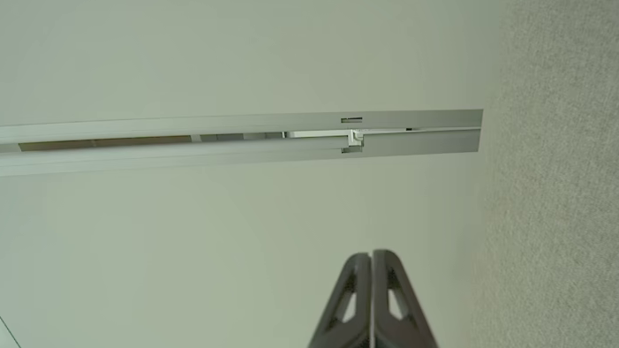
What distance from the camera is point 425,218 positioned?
2.644 ft

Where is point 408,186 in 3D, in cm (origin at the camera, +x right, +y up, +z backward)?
(18.0, -2.3, -78.0)

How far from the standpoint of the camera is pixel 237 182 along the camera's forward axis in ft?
2.624

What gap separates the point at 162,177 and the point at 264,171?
0.180 metres

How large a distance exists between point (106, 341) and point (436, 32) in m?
0.935

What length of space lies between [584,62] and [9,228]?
978mm

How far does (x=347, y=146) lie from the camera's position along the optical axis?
0.757 m

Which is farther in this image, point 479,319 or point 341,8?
point 341,8

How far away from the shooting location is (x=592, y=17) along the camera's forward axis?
0.214 m

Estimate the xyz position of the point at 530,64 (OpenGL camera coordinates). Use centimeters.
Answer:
(14.8, 7.4, -28.8)

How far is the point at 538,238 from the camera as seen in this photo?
264mm

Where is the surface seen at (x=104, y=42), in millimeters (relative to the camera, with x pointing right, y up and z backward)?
(-305, 194, -715)

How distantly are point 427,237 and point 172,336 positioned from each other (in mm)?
606

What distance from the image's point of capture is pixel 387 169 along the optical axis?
770mm

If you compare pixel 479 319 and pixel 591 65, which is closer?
pixel 591 65

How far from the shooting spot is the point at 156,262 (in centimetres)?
88.7

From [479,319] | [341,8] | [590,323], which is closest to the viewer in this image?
[590,323]

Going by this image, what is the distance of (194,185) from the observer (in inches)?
31.83

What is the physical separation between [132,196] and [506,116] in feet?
2.254

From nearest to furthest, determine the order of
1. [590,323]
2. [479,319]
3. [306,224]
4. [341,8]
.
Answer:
[590,323]
[479,319]
[341,8]
[306,224]

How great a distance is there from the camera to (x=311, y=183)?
790 mm

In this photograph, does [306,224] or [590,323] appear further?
[306,224]

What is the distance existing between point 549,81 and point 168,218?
2.376 feet
